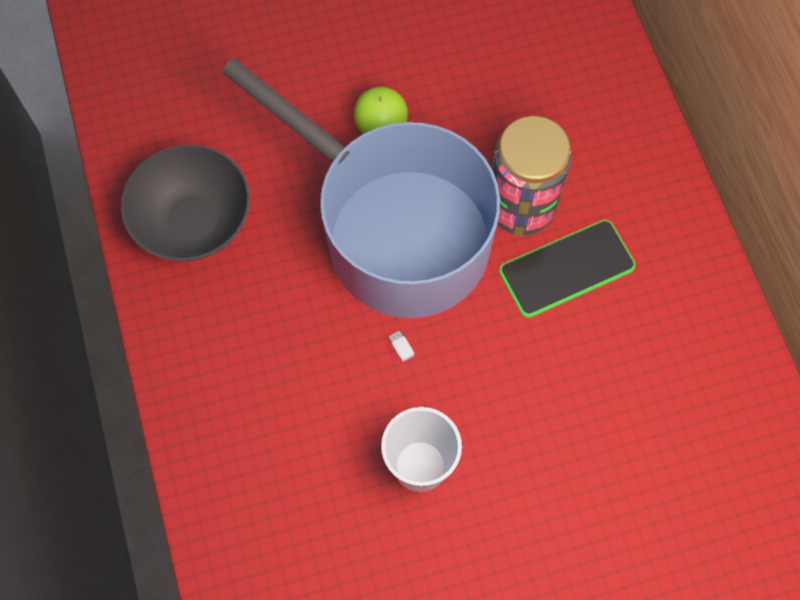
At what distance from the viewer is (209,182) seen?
1.374 meters

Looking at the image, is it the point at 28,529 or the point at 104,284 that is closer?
the point at 28,529

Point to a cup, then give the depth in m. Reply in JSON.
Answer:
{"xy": [421, 448], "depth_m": 1.262}

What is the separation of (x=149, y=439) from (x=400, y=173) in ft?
1.444

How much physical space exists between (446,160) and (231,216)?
0.881 feet

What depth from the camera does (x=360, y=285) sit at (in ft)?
4.168

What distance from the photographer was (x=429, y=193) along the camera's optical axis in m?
1.377

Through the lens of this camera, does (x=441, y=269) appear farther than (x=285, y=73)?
No

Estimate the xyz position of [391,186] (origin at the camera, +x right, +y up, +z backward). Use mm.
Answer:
(-10, 140, -1380)

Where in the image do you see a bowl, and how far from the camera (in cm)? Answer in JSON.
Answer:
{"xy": [185, 202], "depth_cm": 137.3}

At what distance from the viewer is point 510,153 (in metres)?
1.231

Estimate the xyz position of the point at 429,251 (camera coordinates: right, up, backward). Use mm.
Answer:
(36, 58, -1349)

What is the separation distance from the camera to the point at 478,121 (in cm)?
141.8

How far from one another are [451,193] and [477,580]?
465mm

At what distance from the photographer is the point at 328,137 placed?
127.6 centimetres

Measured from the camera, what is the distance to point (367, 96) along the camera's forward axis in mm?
1365

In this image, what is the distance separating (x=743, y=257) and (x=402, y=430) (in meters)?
0.473

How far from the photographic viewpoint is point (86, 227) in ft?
7.660

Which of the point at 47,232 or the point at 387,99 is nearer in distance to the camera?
the point at 387,99
